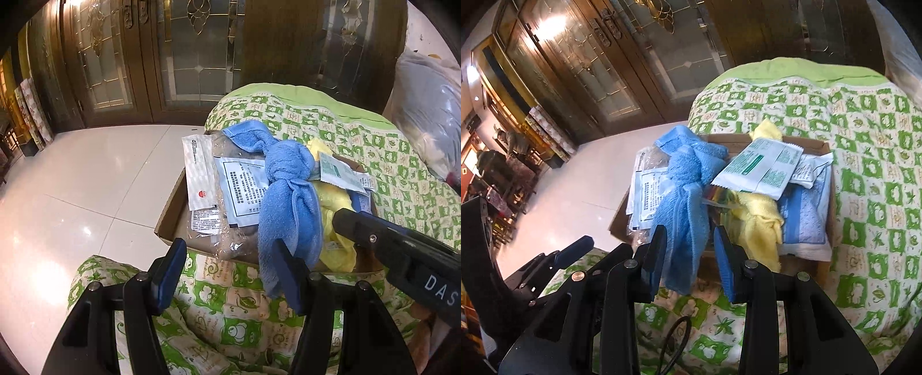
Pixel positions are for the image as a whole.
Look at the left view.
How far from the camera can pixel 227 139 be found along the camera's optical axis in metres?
0.237

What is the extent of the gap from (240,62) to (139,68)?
0.649m

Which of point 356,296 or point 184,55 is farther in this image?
point 184,55

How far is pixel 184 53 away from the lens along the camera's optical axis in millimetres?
776

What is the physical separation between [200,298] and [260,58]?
1.059 m

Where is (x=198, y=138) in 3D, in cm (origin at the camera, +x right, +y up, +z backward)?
(-4.7, 8.8, -26.7)

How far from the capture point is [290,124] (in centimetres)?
36.6

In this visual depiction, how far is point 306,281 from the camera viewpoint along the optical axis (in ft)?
0.234

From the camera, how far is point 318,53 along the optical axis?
649 mm

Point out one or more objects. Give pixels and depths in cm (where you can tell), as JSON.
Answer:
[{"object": "clear plastic bag", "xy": [426, 115]}, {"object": "green-patterned quilt", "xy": [389, 161]}, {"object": "yellow towel", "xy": [331, 202], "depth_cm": 19.3}, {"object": "knotted blue towel", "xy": [288, 196], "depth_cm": 17.1}, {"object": "shallow cardboard box", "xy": [169, 214], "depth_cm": 20.6}]

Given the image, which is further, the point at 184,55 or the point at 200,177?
the point at 184,55

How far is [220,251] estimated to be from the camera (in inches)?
6.38

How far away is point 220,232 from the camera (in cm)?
17.3

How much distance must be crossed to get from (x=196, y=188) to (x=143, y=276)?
0.142 meters

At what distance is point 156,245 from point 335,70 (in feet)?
4.218

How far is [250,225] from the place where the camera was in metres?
0.166

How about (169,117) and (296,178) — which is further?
(169,117)

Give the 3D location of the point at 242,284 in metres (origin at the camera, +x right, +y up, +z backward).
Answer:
(0.016, -0.102, -0.185)
